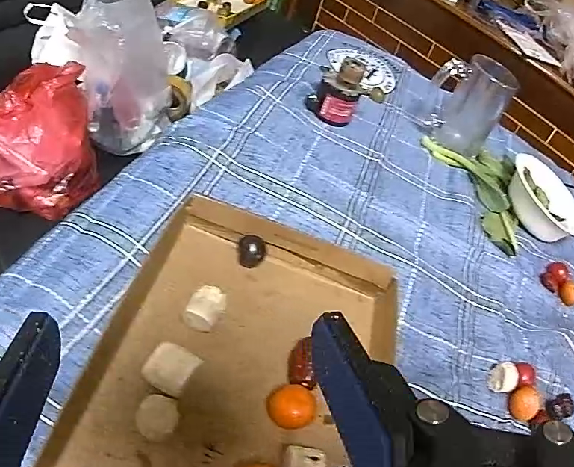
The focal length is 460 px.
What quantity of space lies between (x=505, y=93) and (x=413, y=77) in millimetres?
254

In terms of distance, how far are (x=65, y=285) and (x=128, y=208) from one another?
0.103 m

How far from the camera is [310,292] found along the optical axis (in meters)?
0.412

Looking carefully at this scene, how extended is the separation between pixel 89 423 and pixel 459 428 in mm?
265

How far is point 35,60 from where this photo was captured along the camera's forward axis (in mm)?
864

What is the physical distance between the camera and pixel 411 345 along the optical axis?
41.4cm

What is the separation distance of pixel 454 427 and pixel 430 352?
36.6 centimetres

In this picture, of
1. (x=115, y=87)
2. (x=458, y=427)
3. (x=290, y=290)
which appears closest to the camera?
(x=458, y=427)

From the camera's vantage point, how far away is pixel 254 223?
0.402m

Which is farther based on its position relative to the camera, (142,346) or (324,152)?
(324,152)

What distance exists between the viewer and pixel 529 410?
0.383 metres

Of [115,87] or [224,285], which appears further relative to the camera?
[115,87]

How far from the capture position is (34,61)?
87.5 cm

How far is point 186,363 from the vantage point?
0.955 feet

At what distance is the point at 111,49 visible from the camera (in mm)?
724

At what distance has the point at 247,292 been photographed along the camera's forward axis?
1.271 feet

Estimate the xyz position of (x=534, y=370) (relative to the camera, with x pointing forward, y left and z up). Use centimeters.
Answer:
(41.5, -26.4, -14.2)

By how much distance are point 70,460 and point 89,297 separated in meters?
0.128

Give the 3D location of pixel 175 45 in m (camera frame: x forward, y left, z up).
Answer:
(0.992, 0.252, 0.441)

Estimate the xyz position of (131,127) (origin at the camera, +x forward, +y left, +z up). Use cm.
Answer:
(83.8, 29.9, 20.7)

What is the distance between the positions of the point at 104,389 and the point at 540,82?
1134 mm

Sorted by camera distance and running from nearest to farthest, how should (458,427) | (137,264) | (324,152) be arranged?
1. (458,427)
2. (137,264)
3. (324,152)

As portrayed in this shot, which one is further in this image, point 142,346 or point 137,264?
point 137,264
